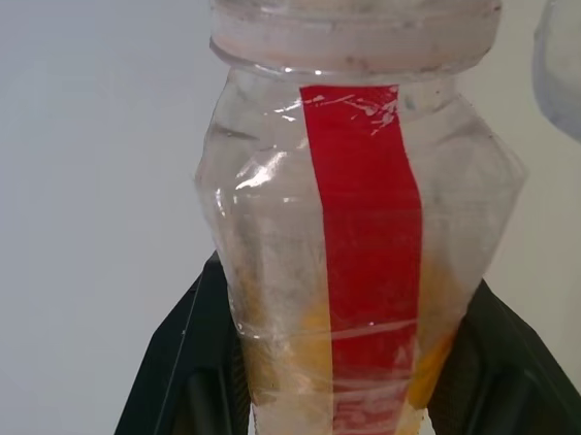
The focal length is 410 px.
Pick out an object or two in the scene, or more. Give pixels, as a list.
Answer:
- bottle (360,225)

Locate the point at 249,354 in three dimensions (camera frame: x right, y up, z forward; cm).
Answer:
(-0.7, -2.2, 6.8)

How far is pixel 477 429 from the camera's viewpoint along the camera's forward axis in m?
0.065

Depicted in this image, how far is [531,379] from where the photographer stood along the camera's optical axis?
2.37 inches

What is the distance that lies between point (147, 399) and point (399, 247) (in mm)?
42

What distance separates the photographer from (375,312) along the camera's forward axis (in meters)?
0.060

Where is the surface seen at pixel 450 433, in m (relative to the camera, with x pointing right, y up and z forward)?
(0.028, -0.037, 0.071)

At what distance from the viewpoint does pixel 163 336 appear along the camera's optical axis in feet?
0.212

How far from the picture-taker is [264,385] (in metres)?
0.070

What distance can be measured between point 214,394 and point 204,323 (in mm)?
11

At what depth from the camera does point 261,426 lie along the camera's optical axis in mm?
79

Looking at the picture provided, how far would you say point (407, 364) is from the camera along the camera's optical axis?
0.065 metres

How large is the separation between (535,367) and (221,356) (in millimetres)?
47

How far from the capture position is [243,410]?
7.3 centimetres
